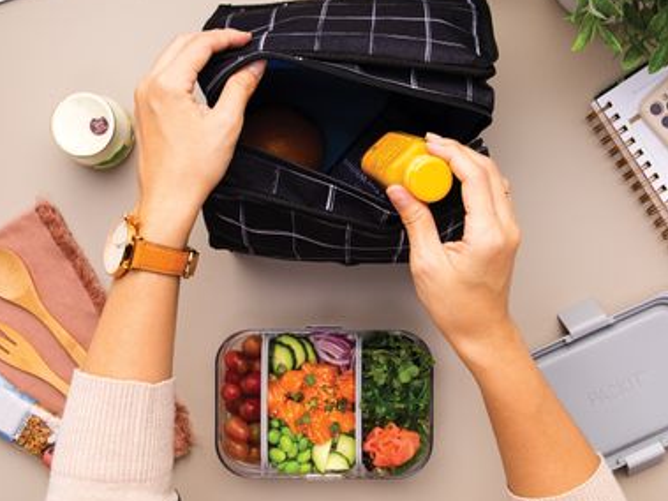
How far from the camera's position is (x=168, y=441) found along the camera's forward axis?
2.35ft

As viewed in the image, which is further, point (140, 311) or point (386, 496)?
point (386, 496)

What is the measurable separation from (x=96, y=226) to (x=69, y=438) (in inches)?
12.2

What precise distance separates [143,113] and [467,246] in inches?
13.6

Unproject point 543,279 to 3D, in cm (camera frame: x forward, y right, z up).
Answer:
(90, 25, -3)

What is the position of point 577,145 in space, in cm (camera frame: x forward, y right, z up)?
(89, 29, 13)

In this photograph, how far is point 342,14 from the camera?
0.76 metres

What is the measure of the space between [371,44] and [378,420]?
0.42m

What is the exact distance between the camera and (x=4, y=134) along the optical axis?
0.93 metres

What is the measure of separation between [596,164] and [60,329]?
676 millimetres

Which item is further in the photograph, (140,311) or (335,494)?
(335,494)

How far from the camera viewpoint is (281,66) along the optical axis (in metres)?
0.76

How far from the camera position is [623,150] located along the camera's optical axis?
34.6 inches

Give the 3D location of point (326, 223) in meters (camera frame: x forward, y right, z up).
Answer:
(0.74, -0.01, 0.03)

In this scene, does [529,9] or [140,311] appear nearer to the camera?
[140,311]

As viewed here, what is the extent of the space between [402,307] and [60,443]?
408 millimetres

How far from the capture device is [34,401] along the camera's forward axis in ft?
3.01

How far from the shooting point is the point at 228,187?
74 cm

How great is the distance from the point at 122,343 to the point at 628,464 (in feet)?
1.92

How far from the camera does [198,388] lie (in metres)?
0.92

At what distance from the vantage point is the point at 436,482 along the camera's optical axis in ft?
2.98
